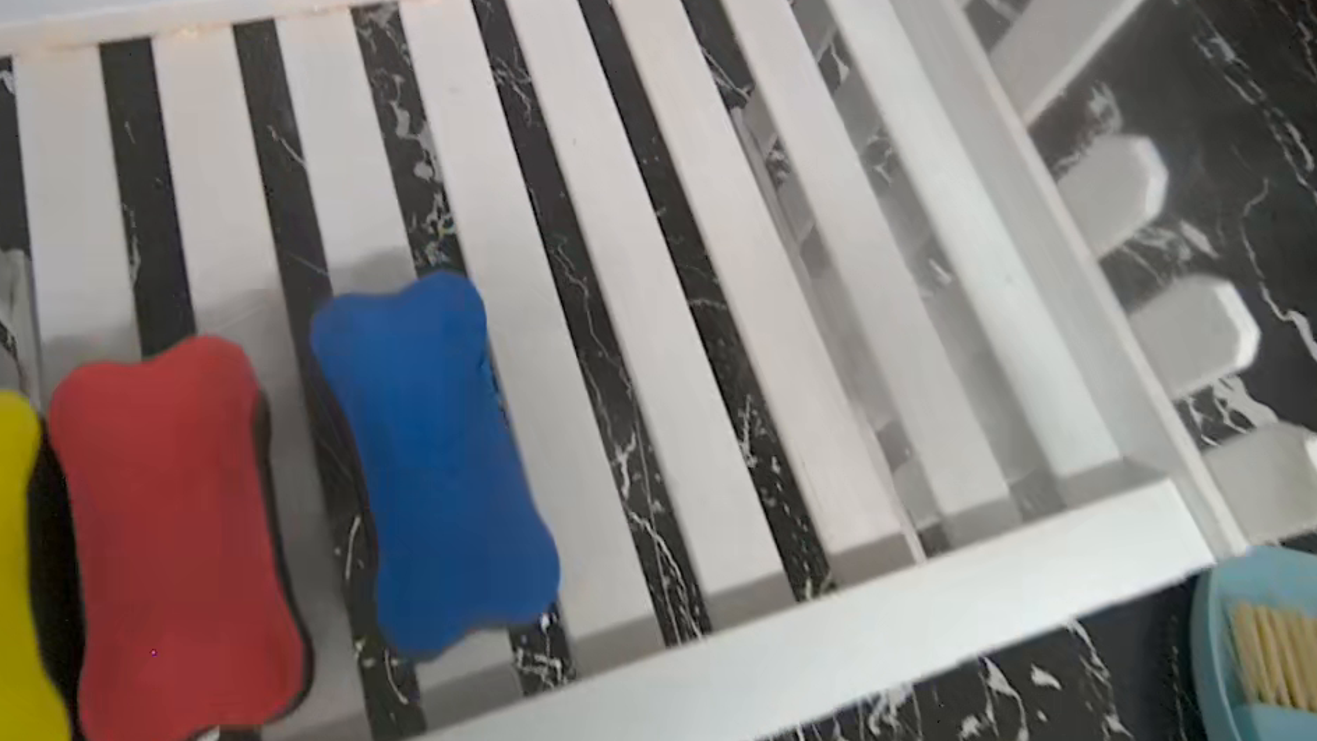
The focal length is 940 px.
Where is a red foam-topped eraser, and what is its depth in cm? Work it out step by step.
Location: (197, 655)
Endpoints: (134, 364), (203, 731)
Apparent size = sqrt((203 - 134)^2 + (731 - 364)^2) = 373 px
Physical size ≈ 6.6 cm
Depth = focal length * physical size / apparent size = 940 * 6.6 / 373 = 16.6 cm
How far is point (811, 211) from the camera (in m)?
0.244
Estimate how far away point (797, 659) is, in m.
0.189
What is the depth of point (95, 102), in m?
0.221
